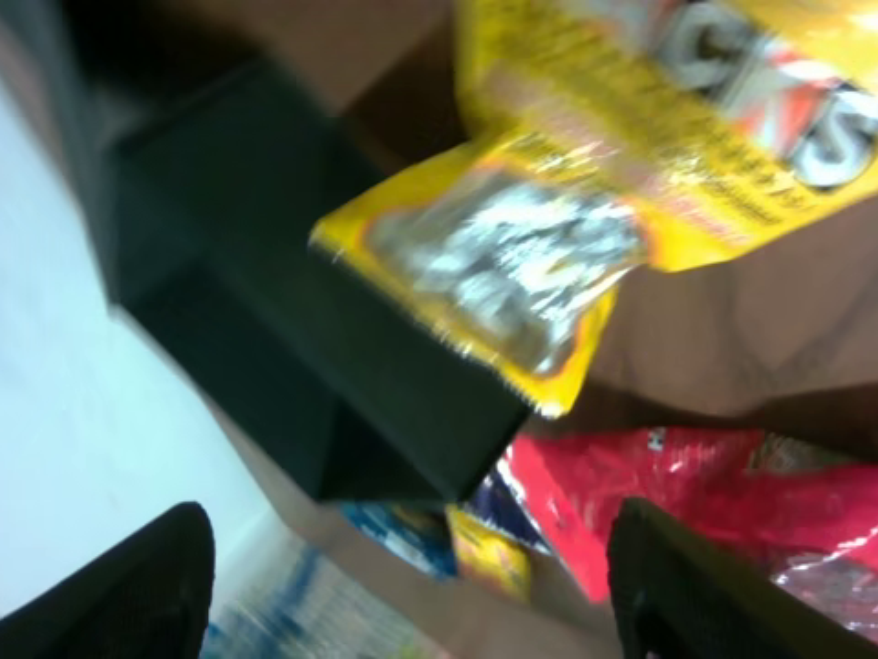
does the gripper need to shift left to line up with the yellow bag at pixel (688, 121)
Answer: no
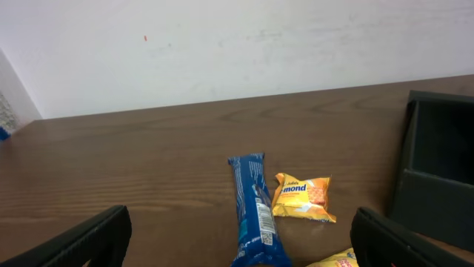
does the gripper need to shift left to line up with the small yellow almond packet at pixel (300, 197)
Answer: no
